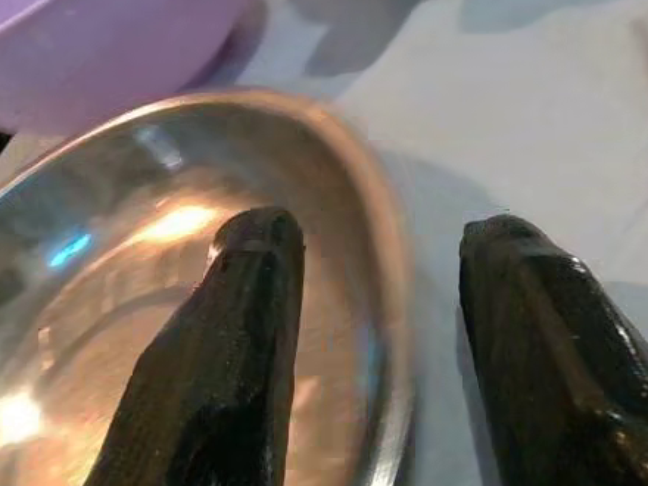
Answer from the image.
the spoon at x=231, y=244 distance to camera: Not in frame.
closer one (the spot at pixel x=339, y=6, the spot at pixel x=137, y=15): The spot at pixel x=137, y=15.
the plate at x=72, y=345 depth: 17.6 centimetres.
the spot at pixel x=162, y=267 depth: 17.5 centimetres.
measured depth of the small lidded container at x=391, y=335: Not visible.
